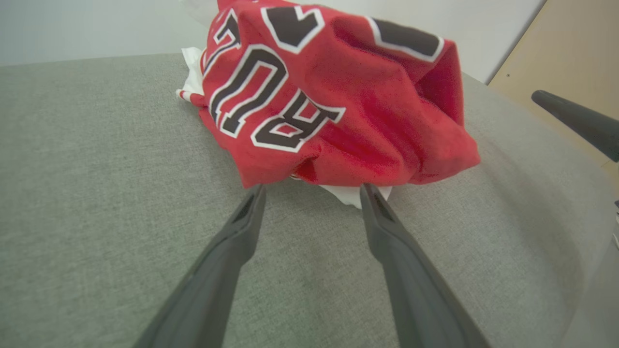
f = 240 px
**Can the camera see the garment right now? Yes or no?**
Yes

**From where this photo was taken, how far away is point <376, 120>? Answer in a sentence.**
In camera coordinates, point <376, 120> has a depth of 12.0cm.

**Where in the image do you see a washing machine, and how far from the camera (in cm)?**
I don't see a washing machine.

